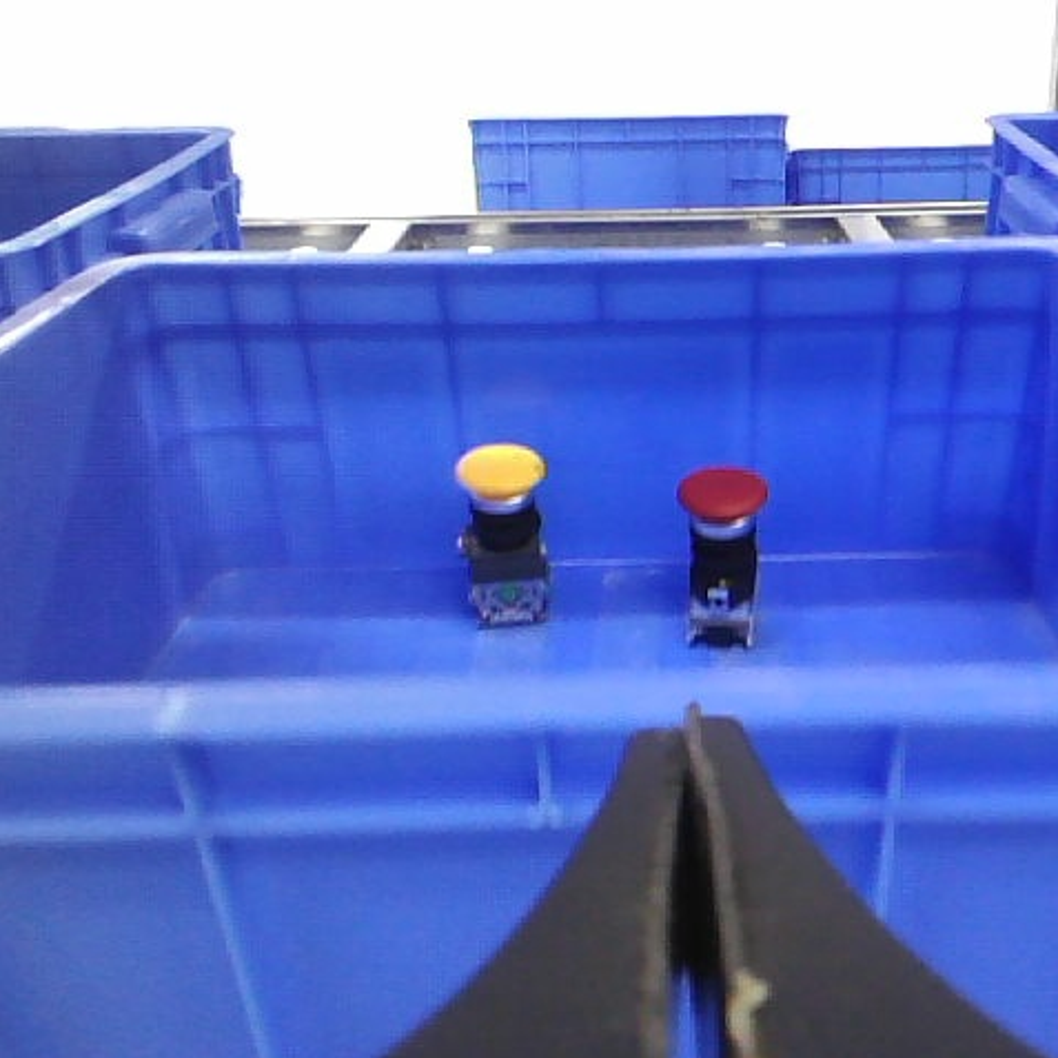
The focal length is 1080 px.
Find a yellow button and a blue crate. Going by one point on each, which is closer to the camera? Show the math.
Yellow button: pixel (497, 471), depth ~ 45.5 cm
Blue crate: pixel (535, 165), depth ~ 119.3 cm
Depths: 45.5 < 119.3
Answer: yellow button
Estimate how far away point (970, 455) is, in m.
0.497
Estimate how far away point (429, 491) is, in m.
0.503
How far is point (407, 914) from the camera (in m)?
0.232
